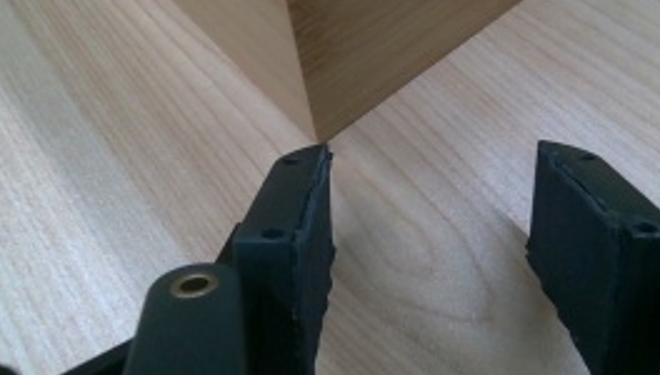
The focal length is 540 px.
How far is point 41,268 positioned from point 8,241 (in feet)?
0.04

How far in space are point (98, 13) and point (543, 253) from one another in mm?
128

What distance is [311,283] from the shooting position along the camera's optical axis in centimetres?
7.7

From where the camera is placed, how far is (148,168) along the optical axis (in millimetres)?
124

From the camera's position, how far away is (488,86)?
0.415 feet

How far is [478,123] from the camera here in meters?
0.12

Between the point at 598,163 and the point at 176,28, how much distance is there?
0.11 m

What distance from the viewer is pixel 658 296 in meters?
0.07

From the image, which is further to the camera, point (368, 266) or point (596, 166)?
point (368, 266)

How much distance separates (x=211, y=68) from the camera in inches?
5.35

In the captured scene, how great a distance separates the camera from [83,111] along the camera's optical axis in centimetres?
13.3

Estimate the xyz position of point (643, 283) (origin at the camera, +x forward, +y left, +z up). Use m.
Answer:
(0.066, -0.040, -0.012)

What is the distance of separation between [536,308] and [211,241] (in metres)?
0.07

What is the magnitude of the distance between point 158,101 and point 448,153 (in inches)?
2.74

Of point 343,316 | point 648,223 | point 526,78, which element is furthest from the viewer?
point 526,78

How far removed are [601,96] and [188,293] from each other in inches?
4.08

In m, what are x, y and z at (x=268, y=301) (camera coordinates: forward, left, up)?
(0.070, 0.007, -0.014)

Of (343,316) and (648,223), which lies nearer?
(648,223)

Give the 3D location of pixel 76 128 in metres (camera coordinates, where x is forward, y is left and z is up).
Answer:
(0.131, 0.058, 0.014)

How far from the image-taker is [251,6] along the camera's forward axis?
0.325ft

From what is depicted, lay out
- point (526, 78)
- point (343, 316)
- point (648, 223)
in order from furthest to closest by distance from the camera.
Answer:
1. point (526, 78)
2. point (343, 316)
3. point (648, 223)

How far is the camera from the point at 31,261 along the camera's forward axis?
116 mm

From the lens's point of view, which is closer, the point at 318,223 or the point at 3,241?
the point at 318,223
